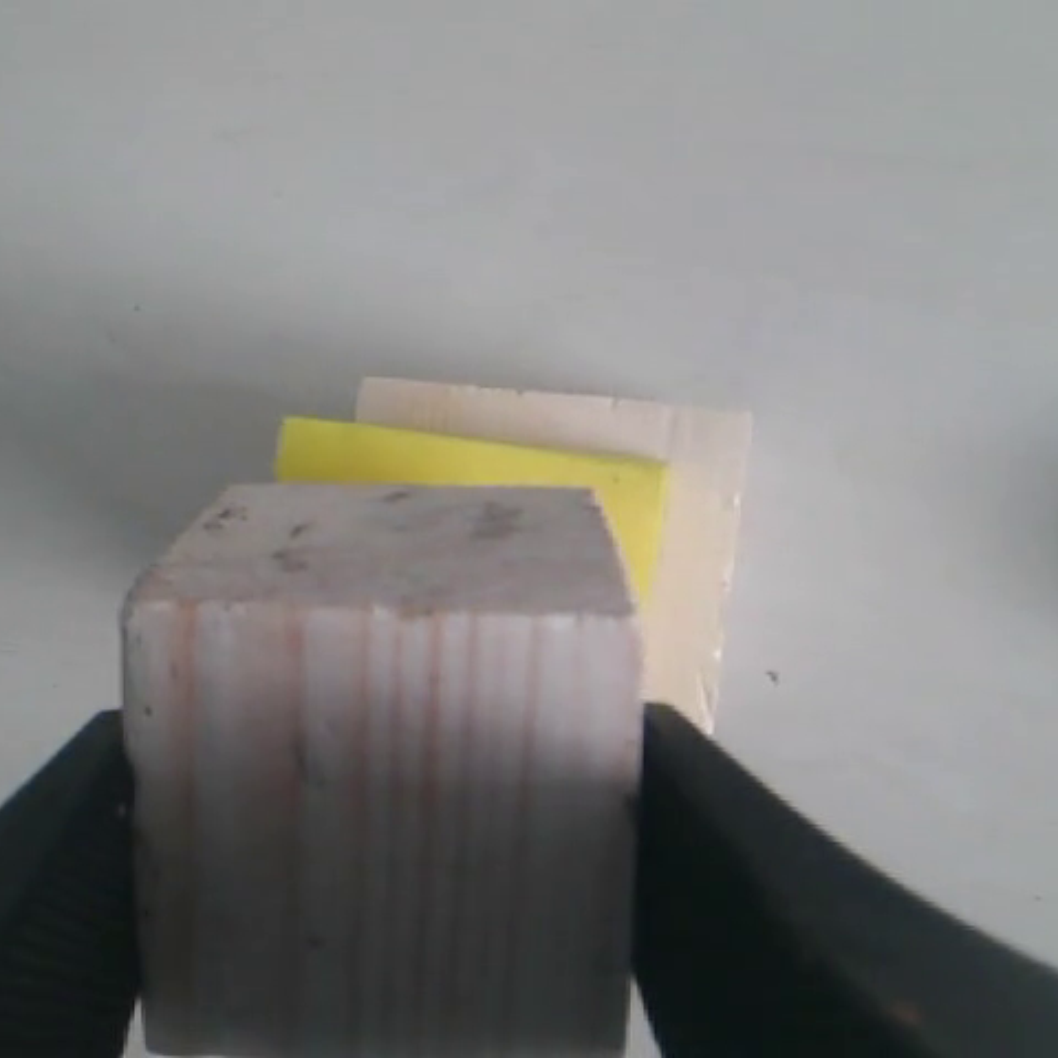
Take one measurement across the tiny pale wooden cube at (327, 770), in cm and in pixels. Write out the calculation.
Actual span ≈ 4.4 cm
Endpoints: (138, 772), (638, 768)
Span in the image = √((638 − 138)² + (772 − 768)²) = 500 px
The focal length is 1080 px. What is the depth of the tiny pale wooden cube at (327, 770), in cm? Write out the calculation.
Depth = focal length × actual span / span in the image = 1080 × 4.4 / 500 = 9.5 cm
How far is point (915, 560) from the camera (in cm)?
27.7
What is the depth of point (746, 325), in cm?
28.7
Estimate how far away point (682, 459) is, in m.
0.210
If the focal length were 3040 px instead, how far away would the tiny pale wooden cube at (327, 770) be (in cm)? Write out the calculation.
Depth = focal length × actual span / span in the image = 3040 × 4.4 / 500 = 26.8 cm
